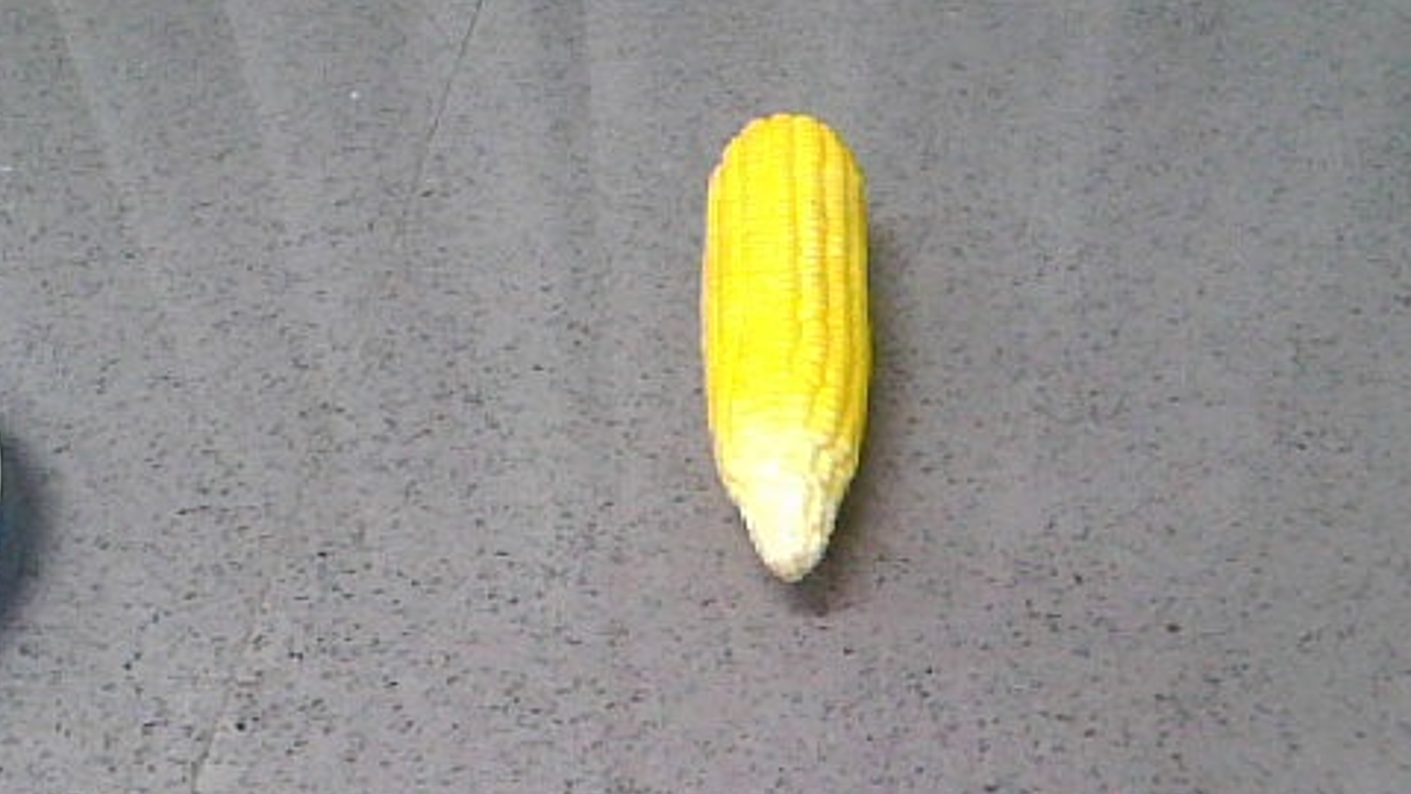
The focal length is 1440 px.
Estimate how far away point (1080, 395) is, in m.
0.434
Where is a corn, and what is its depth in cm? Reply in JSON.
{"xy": [786, 213], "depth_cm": 42.1}
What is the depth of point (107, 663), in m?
0.368
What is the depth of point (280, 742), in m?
0.349
